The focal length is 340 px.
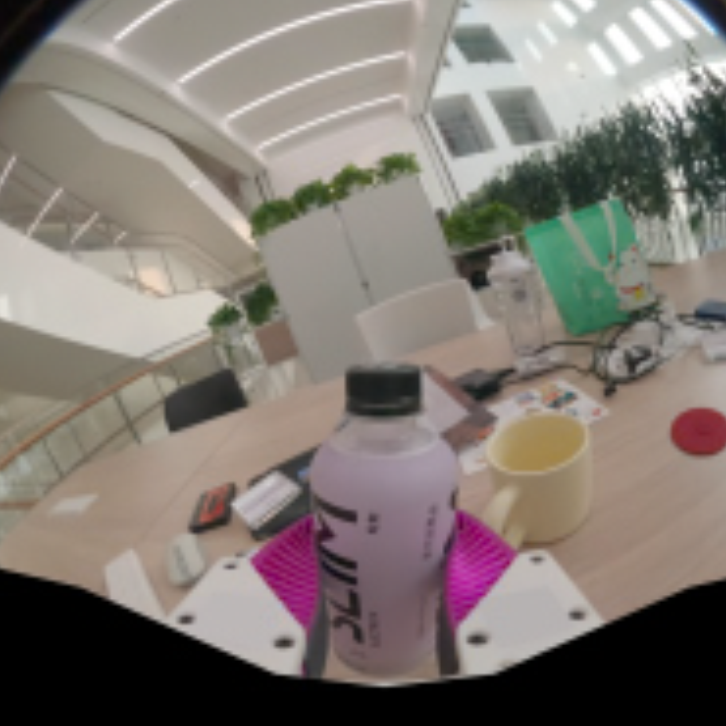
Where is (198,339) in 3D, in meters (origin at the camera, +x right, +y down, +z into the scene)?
(-2.471, -0.366, 4.707)

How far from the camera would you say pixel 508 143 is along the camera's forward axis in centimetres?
478.2

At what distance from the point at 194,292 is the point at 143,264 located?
1.135 metres

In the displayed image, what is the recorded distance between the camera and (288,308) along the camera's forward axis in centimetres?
308.2

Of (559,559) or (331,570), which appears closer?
(331,570)

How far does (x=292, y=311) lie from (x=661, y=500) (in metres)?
3.093

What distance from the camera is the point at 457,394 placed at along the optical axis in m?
0.517

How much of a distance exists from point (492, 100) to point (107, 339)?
23.129ft

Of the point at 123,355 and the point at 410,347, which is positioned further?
the point at 123,355

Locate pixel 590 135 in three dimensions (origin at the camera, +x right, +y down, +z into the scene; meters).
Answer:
(2.112, -2.233, 2.131)

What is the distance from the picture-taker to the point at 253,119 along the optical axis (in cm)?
500.4

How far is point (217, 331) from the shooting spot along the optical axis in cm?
323.2

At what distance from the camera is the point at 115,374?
3179 mm

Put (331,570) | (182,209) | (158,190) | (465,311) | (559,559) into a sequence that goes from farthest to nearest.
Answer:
1. (182,209)
2. (158,190)
3. (465,311)
4. (559,559)
5. (331,570)

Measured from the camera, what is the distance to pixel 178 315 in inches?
174.19

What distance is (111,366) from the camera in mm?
3040

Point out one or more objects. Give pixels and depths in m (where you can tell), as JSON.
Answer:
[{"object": "light wooden table", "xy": [673, 500]}, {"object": "pale yellow mug", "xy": [539, 468]}, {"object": "plastic bottle", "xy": [382, 527], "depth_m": 0.093}]

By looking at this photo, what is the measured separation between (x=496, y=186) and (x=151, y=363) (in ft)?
17.239
